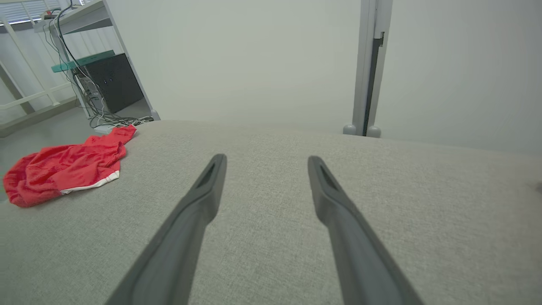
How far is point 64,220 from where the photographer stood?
28.8cm

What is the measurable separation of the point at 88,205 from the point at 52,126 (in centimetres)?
262.1

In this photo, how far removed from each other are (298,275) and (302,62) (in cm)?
56.8

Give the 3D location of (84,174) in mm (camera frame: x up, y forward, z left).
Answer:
(-42, 341, 314)

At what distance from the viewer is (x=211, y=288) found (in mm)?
185

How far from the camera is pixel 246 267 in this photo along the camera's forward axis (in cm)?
19.4

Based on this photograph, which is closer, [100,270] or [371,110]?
[100,270]

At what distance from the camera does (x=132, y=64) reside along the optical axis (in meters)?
0.947

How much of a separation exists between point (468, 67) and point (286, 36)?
0.448 meters

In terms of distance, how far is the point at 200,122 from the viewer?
54.0cm

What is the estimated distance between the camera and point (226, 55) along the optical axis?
0.707m

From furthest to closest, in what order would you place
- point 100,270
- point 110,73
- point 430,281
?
point 110,73 → point 100,270 → point 430,281

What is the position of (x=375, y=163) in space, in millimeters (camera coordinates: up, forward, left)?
(-20, 296, -154)

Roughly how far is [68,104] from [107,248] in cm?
320.7

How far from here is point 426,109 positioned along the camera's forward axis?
53.0cm

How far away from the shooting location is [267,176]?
0.299 meters

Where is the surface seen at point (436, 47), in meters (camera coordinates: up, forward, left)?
(0.233, 0.453, -0.379)

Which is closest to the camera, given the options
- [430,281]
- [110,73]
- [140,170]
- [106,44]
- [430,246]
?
[430,281]

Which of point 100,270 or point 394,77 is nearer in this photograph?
point 100,270

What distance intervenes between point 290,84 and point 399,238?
55.4 cm

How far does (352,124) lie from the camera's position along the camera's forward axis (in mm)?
644

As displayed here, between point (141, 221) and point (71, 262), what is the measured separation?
0.282 feet

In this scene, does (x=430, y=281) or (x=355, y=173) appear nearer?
(x=430, y=281)
